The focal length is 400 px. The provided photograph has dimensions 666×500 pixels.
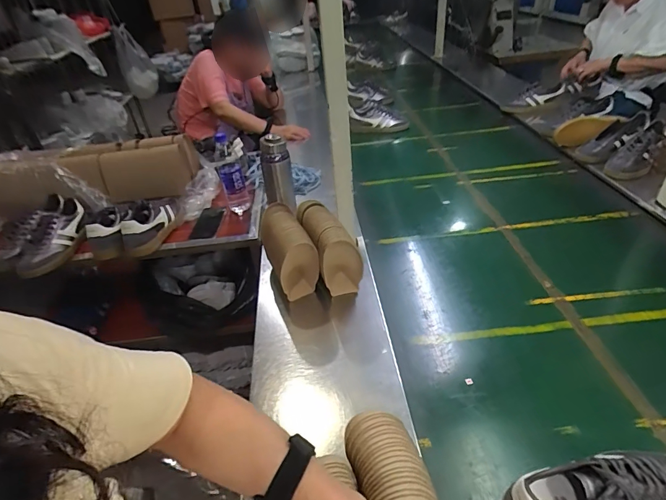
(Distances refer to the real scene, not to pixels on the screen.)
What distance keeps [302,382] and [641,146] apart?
1.206 metres

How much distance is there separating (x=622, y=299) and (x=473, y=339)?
340 mm

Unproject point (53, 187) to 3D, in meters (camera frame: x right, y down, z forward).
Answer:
(-0.836, -0.188, 1.196)

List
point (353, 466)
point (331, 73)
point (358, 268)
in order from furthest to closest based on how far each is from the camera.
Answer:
point (358, 268), point (331, 73), point (353, 466)

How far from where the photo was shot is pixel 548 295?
87.2 centimetres

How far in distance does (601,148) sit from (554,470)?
1.128m

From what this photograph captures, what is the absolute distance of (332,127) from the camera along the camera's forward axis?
2.705ft

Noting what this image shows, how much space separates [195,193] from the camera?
3.962 ft

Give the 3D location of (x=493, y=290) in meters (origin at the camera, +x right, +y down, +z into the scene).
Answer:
(0.363, 0.092, 0.903)

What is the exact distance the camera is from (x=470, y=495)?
58.0 centimetres

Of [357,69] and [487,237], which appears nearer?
[487,237]

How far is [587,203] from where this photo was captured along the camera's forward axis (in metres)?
1.317

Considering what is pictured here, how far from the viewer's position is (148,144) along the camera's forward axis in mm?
1202

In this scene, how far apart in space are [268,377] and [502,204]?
0.975m

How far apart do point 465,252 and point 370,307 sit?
0.343 meters

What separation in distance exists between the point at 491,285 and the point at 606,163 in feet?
2.137

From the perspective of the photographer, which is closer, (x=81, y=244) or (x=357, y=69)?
(x=81, y=244)

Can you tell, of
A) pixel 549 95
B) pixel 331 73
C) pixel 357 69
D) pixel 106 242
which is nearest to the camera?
pixel 331 73

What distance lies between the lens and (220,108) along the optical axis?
158.1 centimetres

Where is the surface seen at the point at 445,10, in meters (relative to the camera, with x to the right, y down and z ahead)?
(0.679, -1.441, 2.402)

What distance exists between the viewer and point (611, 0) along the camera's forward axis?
1687 mm

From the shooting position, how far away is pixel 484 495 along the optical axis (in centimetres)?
58.0
